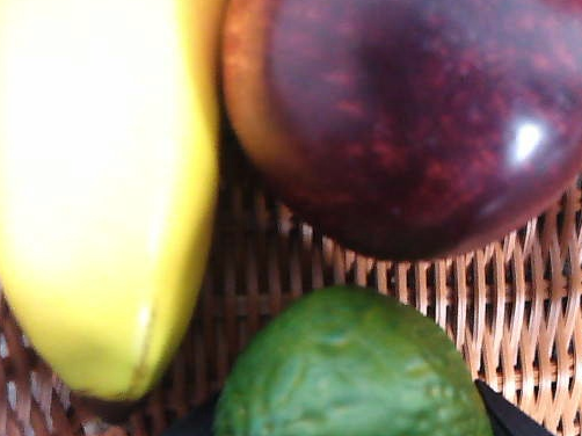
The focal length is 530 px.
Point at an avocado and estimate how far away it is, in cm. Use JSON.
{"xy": [356, 433], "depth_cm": 7.8}
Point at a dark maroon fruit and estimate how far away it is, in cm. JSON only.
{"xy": [420, 109], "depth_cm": 7.5}
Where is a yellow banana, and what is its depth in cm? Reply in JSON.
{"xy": [95, 166], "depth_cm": 8.7}
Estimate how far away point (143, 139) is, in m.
0.088
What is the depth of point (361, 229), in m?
0.090
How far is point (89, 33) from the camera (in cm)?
8.3
